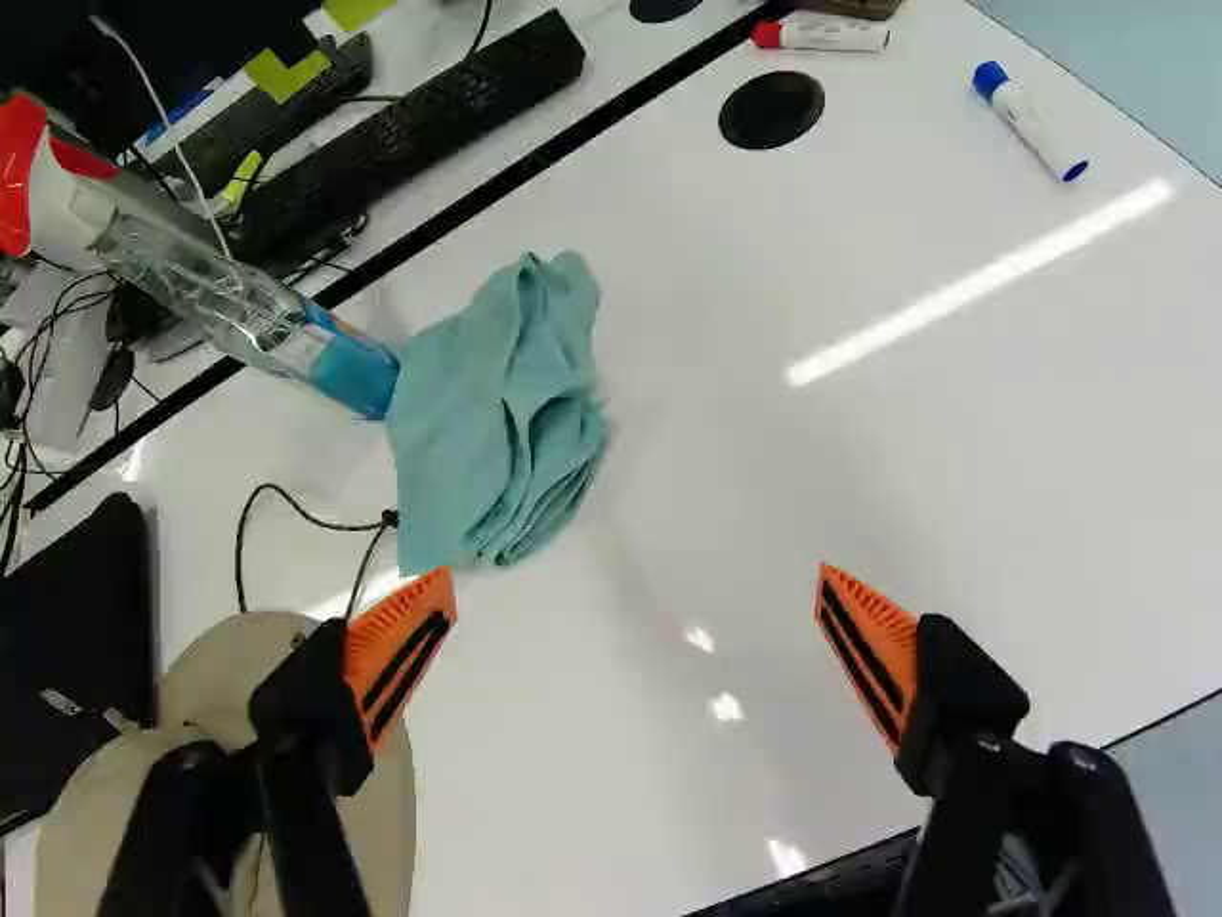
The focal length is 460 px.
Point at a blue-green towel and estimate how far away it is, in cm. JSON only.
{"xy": [493, 421], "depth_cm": 34.6}
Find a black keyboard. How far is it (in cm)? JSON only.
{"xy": [260, 125], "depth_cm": 61.5}
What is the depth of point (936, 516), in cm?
27.8
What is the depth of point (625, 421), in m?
0.358
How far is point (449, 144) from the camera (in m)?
0.490
